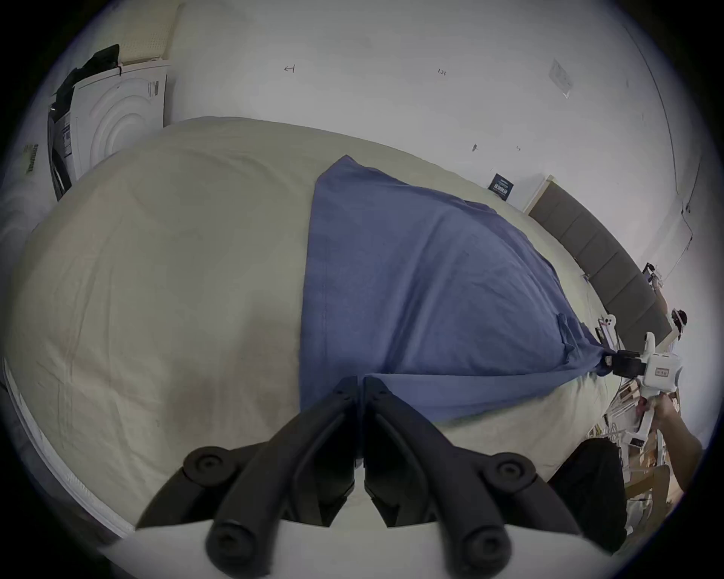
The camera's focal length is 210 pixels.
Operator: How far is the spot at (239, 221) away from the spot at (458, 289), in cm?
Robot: ~28.0 cm.
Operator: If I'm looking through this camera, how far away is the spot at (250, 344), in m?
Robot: ~0.144 m.
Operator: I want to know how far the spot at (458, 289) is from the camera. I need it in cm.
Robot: ~25.6 cm.
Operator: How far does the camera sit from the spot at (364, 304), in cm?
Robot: ~19.9 cm.
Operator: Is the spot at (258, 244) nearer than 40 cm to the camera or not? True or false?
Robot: True.
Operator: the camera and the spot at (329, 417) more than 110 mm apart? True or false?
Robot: False.
